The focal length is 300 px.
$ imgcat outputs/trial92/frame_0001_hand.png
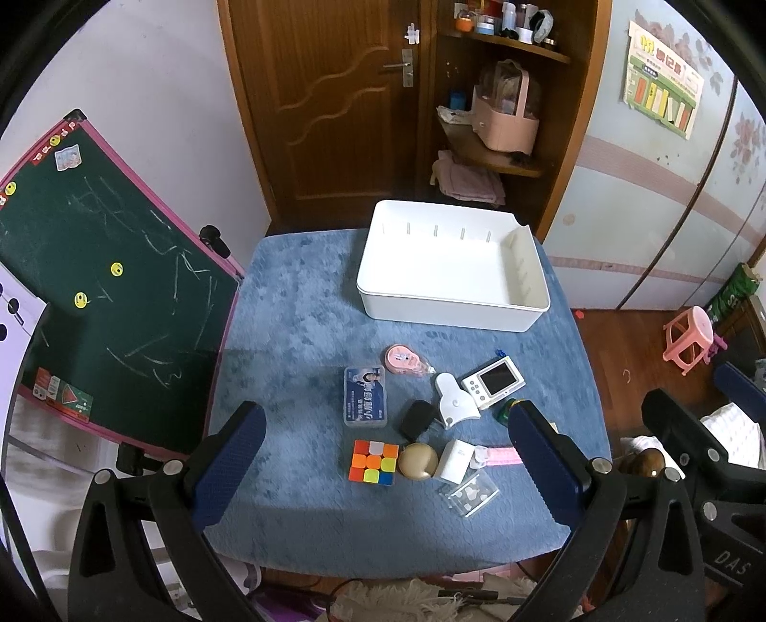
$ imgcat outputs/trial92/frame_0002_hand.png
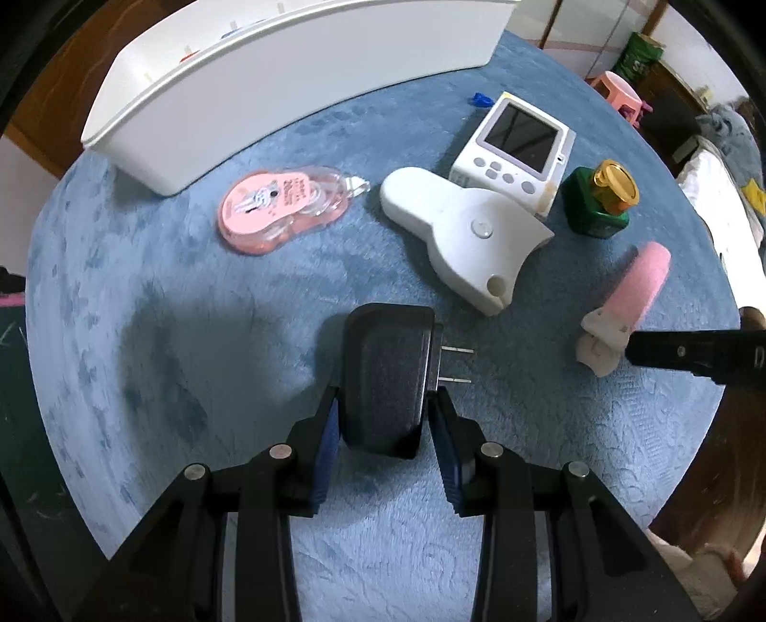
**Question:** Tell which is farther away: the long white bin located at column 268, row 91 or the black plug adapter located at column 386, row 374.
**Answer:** The long white bin.

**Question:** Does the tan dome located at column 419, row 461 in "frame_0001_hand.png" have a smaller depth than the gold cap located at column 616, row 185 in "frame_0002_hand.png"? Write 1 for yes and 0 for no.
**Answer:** 0

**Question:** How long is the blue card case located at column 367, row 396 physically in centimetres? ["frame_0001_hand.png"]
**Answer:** 8.4 centimeters.

